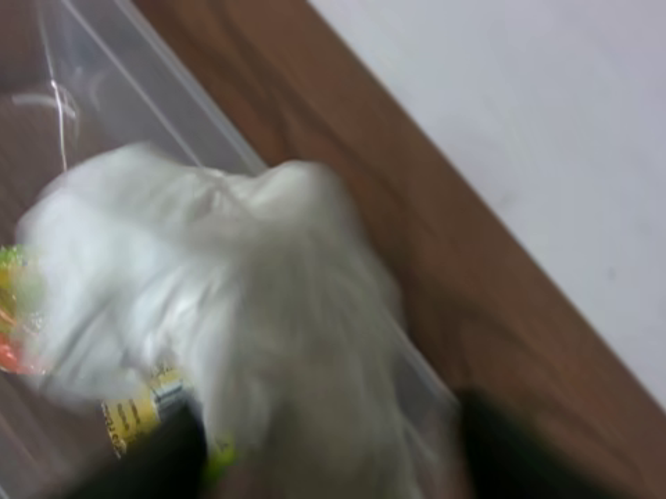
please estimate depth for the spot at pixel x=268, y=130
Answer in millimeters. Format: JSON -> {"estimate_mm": 313}
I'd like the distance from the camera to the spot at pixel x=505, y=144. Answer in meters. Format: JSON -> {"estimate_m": 0.327}
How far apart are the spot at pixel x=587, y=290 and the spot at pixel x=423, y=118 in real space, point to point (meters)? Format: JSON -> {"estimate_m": 0.183}
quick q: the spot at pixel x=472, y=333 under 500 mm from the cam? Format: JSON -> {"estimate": true}
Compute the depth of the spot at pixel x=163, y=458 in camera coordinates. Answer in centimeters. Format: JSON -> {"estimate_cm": 7.5}
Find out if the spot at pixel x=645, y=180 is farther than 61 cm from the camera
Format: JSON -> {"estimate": false}
